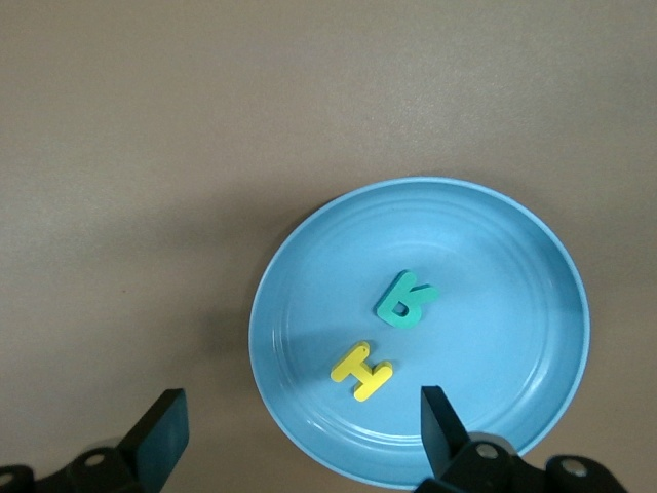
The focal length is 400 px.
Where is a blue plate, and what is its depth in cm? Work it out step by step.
Position in the image: (500, 339)
Endpoints: (256, 377), (580, 278)
Size in pixels = sqrt((580 - 256)**2 + (377 - 278)**2) = 339 px
Physical size ~ 19.3 cm
Distance from the camera = focal length * physical size / size in pixels = 400 * 19.3 / 339 = 22.8 cm
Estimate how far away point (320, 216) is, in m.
0.217
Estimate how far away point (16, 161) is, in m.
0.243
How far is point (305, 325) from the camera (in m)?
0.251
